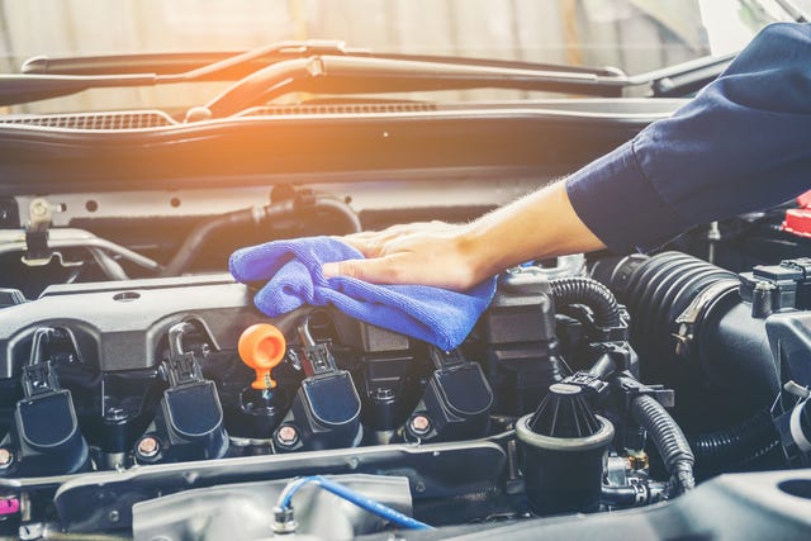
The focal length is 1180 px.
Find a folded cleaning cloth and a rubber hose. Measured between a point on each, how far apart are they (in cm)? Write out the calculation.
Folded cleaning cloth: pixel (355, 293), depth ≈ 113.0 cm
Rubber hose: pixel (250, 218), depth ≈ 151.3 cm
Offset in the image plane ≈ 17.5 cm
Depth offset = 151.3 - 113.0 = 38.3 cm
Total distance = sqrt(offset in the image plane^2 + depth offset^2) = sqrt(17.5^2 + 38.3^2) = 42.1 cm
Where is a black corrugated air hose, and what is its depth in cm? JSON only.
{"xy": [667, 440], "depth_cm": 107.2}
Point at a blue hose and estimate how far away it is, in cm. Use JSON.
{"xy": [350, 498], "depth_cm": 97.0}
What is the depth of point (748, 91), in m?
1.07
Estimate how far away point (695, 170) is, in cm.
108.3
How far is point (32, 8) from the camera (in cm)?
170.1
